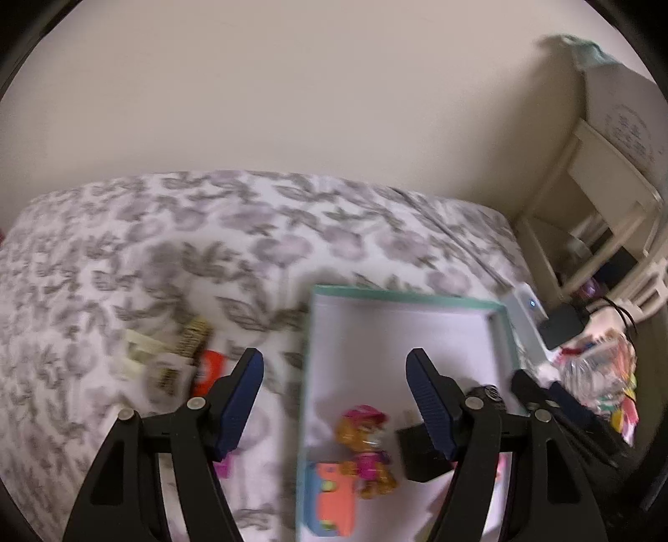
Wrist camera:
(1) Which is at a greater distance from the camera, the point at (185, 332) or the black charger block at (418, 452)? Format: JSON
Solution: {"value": "point at (185, 332)"}
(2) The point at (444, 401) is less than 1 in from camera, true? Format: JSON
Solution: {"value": false}
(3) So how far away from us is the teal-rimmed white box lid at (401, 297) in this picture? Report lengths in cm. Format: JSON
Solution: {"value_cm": 25.1}
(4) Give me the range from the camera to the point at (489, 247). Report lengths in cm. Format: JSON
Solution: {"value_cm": 35.4}
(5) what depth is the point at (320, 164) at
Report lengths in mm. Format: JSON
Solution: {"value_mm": 374}
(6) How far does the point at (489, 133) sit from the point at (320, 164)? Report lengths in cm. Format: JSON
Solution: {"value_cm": 29.7}
